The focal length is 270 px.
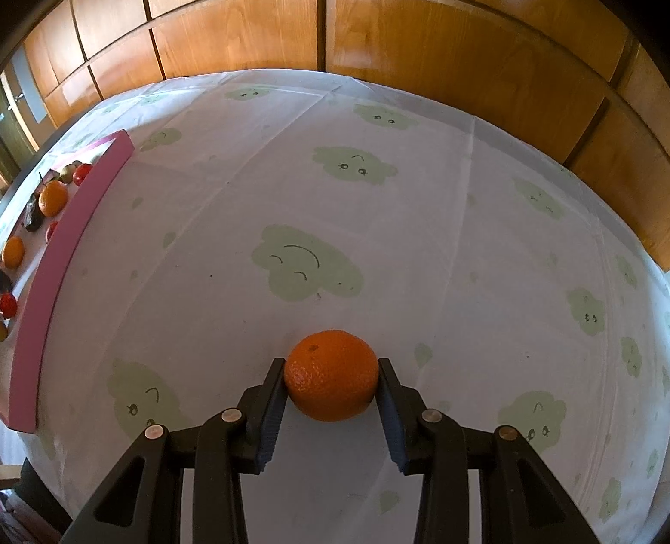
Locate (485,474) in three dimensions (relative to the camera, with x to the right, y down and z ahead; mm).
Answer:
(49, 63, 56)

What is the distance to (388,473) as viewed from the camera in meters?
0.100

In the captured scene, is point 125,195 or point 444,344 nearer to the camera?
point 444,344

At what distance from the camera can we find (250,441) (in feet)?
0.211

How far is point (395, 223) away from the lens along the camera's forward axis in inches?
6.75

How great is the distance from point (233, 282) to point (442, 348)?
0.124 m

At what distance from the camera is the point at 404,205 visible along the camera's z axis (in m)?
0.180

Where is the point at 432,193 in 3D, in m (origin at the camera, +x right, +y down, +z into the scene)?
(0.075, -0.062, 0.188)

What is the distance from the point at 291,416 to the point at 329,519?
0.059 meters

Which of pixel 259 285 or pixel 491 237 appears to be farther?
pixel 491 237

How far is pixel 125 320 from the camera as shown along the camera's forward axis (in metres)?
0.126

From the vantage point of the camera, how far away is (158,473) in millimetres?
42

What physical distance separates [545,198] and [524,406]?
21.4cm

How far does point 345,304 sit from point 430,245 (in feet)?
0.230

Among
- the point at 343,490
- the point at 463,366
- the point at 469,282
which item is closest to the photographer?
the point at 343,490

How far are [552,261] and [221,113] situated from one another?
35.8 cm

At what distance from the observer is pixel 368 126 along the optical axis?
22.8 cm

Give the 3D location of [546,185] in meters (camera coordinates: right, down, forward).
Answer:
(0.241, -0.105, 0.219)

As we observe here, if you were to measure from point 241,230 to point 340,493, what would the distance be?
16.2 centimetres

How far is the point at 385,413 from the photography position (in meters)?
0.091

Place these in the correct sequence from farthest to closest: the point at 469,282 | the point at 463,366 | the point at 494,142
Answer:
1. the point at 494,142
2. the point at 469,282
3. the point at 463,366

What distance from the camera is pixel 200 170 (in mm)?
190

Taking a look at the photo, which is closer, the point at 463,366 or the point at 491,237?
the point at 463,366
